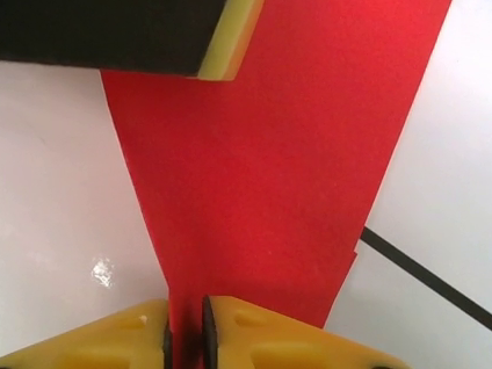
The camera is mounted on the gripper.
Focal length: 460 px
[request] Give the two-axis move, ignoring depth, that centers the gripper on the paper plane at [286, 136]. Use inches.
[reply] Right 1.1 inches / up 0.8 inches.
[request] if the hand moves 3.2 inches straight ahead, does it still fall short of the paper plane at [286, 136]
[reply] Nope.
